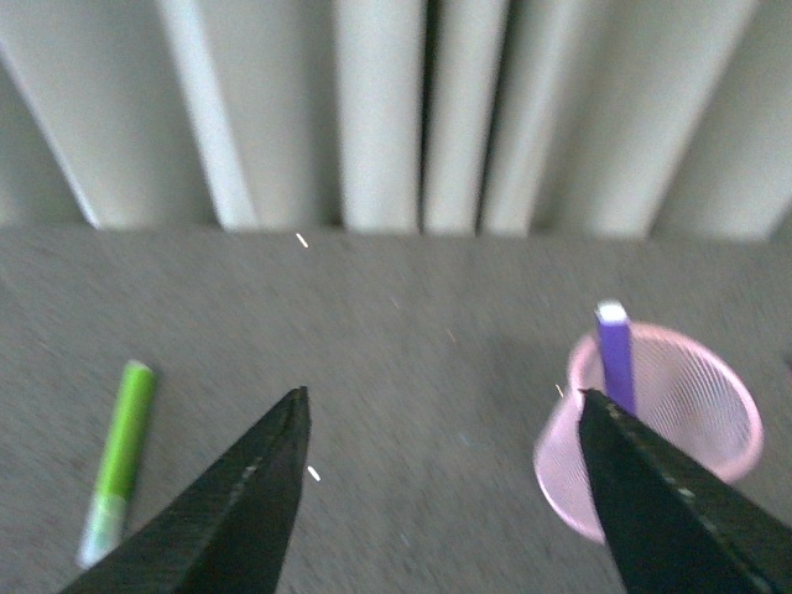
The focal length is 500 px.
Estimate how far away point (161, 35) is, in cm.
39.1
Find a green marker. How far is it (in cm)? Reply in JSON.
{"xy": [128, 430], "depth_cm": 32.3}
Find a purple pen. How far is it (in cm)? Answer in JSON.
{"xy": [611, 316], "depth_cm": 25.9}
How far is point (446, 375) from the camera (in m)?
0.38
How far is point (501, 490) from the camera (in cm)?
31.7
